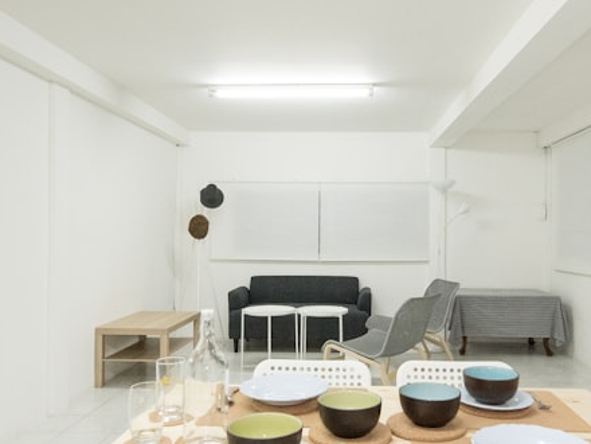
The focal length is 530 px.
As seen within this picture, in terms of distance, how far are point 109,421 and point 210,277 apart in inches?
114

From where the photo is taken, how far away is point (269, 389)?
1601mm

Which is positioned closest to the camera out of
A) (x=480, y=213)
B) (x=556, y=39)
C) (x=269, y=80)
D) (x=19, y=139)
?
(x=556, y=39)

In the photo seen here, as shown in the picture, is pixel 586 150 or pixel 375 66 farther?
pixel 586 150

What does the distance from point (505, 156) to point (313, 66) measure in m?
3.05

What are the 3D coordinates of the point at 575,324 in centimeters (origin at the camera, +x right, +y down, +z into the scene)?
(284, 103, 492)

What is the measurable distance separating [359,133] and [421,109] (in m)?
1.30

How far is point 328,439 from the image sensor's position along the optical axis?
4.21 ft

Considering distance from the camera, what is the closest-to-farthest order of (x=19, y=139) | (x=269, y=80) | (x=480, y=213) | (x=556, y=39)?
(x=556, y=39), (x=19, y=139), (x=269, y=80), (x=480, y=213)

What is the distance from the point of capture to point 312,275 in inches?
245

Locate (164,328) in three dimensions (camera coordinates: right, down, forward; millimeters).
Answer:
(-991, 855, 4285)

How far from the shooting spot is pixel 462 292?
5442 millimetres

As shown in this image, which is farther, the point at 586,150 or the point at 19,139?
the point at 586,150

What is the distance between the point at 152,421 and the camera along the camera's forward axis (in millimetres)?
1425

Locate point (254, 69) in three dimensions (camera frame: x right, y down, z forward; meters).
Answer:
(-0.26, -1.11, 4.06)

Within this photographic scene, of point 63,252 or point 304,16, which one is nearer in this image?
point 304,16

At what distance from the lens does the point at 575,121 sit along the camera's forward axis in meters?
4.90

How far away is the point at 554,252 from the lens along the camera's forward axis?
5.55 metres

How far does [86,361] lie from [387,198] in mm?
3565

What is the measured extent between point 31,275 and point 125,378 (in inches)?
57.5

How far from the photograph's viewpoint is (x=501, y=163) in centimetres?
591

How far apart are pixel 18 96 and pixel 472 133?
4429 mm

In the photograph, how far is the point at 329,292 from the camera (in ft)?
19.9
